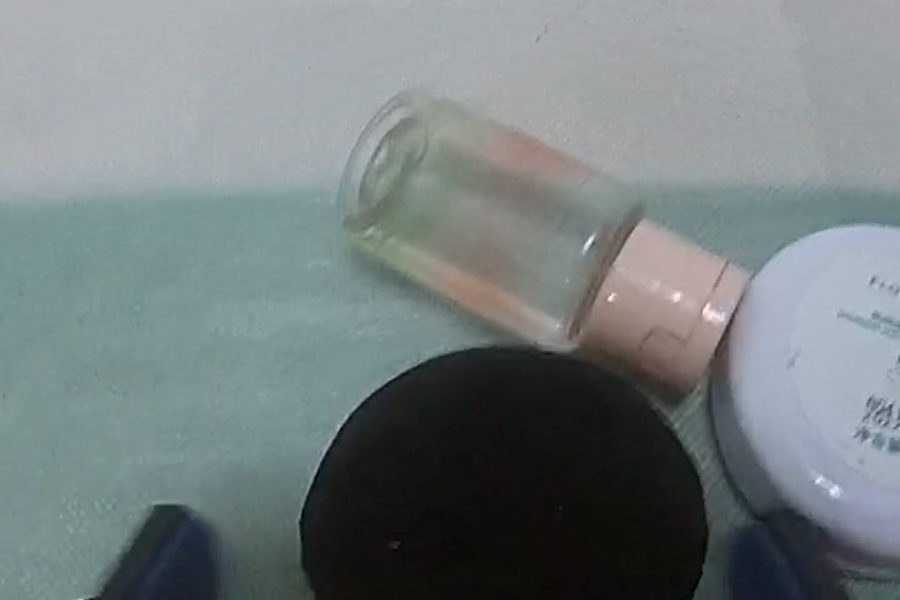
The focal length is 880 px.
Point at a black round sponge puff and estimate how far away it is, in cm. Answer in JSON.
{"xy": [502, 526], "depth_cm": 11.0}
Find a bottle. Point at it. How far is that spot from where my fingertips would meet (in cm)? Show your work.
Where the fingertips would meet: at (467, 523), depth ≈ 13.1 cm
Bottle: at (462, 203), depth ≈ 12.8 cm
Forward = object depth - fingertip depth = 12.8 - 13.1 = -0.3 cm
Right of the fingertips ≈ -0.1 cm
Down from the fingertips ≈ -4.8 cm
Total distance = sqrt(forward^2 + right^2 + down^2) = sqrt((-0.3)^2 + (-0.1)^2 + (-4.8)^2) = 4.8 cm
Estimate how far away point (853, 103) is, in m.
0.167
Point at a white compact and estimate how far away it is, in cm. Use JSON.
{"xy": [883, 403], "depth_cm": 11.5}
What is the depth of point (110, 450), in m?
0.128
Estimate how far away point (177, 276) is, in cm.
14.5
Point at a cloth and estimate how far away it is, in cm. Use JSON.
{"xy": [10, 275], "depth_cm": 14.5}
